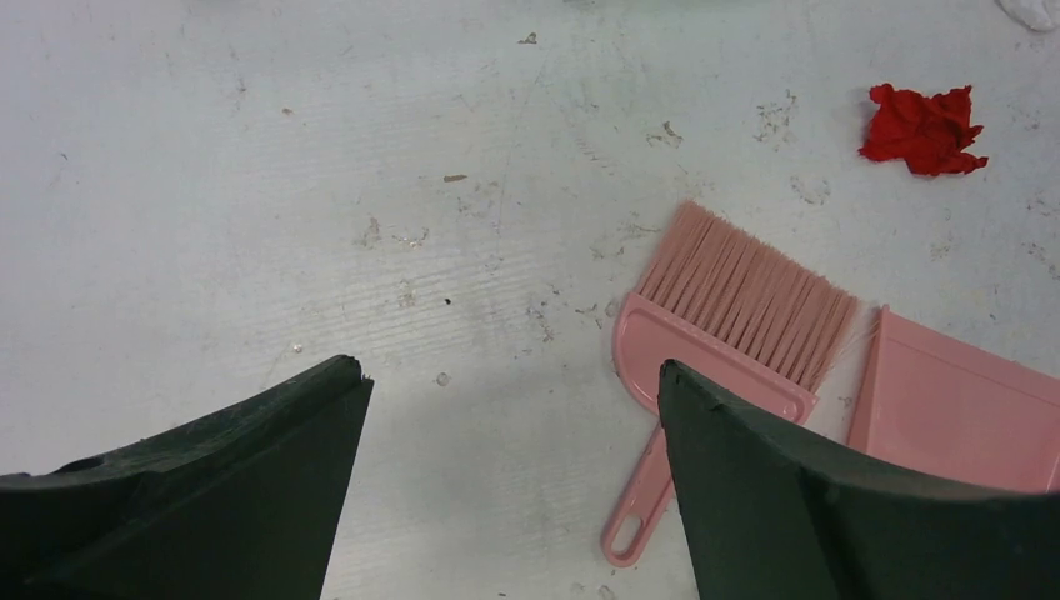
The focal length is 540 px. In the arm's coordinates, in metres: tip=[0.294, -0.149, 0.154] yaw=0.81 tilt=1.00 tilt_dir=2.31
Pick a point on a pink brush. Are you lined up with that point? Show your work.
Pink brush: at (730, 311)
Spot straight below the gripper: (489, 368)
Gap right in the image ~ 0.134 m
Gap up in the image ~ 0.033 m
Image right, in the arm's axes = (cos(yaw), sin(yaw)) = (cos(0.81), sin(0.81)) = (0.689, 0.724)
Image up, in the arm's axes = (-sin(yaw), cos(yaw)) = (-0.724, 0.689)
Move = gap right * image right + gap up * image up = 0.134 * (0.689, 0.724) + 0.033 * (-0.724, 0.689) = (0.068, 0.120) m
Target = tip + move = (0.294, -0.149) + (0.068, 0.120) = (0.362, -0.029) m
Distance to move = sqrt(0.068**2 + 0.120**2) = 0.138 m
Lined up (within 0.02 m)? 0.138 >= 0.02, so no
